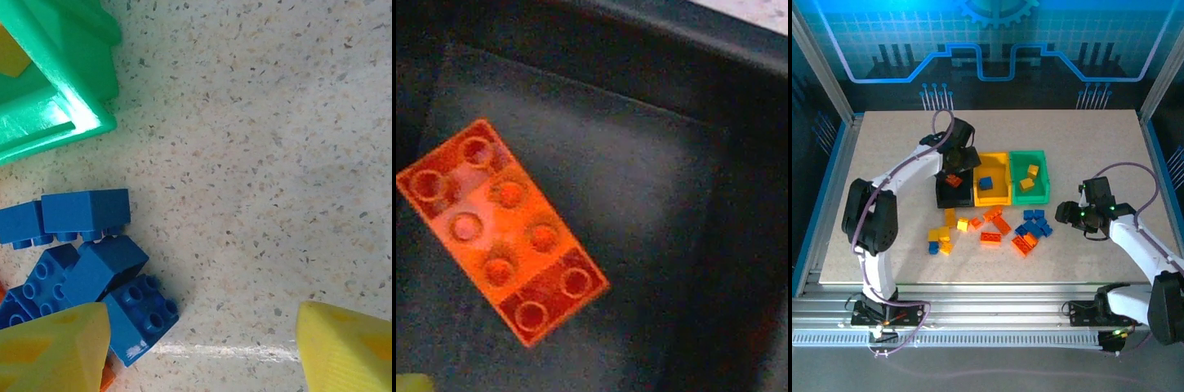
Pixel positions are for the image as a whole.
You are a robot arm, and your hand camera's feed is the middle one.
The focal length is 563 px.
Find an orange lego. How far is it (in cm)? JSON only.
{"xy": [501, 232], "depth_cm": 16.5}
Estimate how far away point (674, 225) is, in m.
0.197
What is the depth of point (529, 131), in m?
0.185
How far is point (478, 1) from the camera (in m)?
0.129
